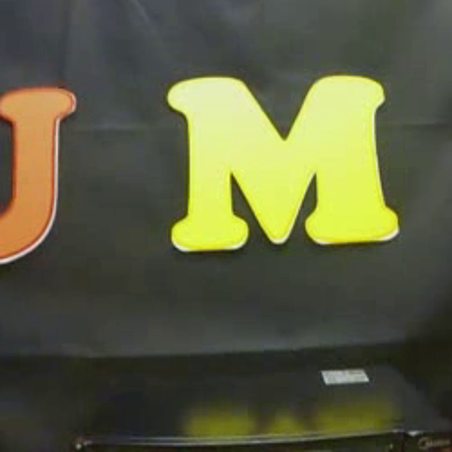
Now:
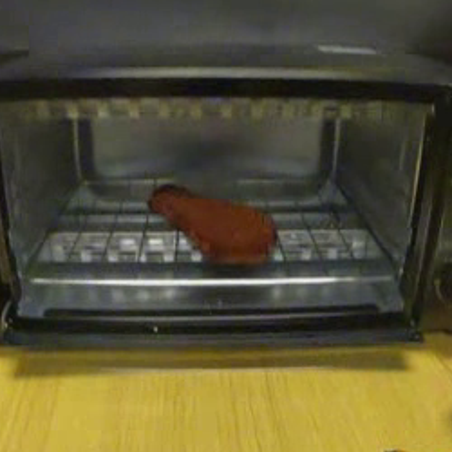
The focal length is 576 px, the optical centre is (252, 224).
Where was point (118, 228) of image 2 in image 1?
out of view
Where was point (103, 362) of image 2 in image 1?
out of view
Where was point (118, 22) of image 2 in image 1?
[171, 327]
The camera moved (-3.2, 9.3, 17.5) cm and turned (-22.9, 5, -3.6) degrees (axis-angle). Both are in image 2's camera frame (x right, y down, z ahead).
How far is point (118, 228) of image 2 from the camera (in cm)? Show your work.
In image 1: out of view, so can't triangulate
Estimated depth: about 42.3 cm
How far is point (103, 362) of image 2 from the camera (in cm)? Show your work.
In image 1: out of view, so can't triangulate
Estimated depth: about 34.1 cm
